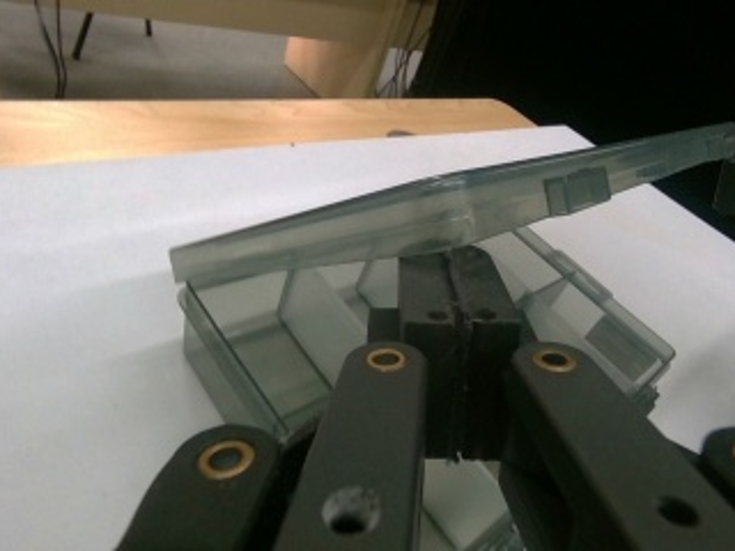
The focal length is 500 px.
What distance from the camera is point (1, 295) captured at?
203 millimetres

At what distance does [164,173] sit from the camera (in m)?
0.29

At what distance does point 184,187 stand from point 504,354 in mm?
253

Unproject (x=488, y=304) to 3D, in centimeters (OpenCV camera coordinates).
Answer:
(2.0, 0.5, 8.1)

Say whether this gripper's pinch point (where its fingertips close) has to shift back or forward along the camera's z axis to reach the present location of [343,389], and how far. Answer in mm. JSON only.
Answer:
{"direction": "back", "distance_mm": 46}

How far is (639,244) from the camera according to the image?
1.390 ft

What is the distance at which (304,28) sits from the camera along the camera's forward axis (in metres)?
1.59

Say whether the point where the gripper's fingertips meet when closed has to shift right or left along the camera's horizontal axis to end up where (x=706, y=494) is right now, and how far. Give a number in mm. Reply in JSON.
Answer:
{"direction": "right", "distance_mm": 19}

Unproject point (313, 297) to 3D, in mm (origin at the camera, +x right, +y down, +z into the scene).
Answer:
(-22, 9, 210)

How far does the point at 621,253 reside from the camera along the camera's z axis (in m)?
0.40

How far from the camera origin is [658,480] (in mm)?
49

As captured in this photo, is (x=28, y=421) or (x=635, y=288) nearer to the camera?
(x=28, y=421)

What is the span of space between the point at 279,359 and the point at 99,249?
0.10m

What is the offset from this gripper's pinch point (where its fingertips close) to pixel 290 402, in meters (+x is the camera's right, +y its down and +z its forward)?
(-0.046, 0.050, 0.095)

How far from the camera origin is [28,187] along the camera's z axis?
25.0 centimetres

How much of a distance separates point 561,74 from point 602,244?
0.97 metres

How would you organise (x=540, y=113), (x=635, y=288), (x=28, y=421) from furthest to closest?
(x=540, y=113) → (x=635, y=288) → (x=28, y=421)

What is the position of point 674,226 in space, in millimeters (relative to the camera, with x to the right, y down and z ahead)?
(301, -49, 475)

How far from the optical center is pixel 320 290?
0.21m

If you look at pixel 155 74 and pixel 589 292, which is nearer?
pixel 589 292

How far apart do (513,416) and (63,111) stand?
0.37 meters

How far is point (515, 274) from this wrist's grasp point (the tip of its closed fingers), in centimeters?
16.1

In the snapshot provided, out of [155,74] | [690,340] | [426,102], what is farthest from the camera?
[155,74]

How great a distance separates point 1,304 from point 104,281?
3.7 centimetres

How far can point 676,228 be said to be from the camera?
0.47 m

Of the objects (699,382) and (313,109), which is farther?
(313,109)
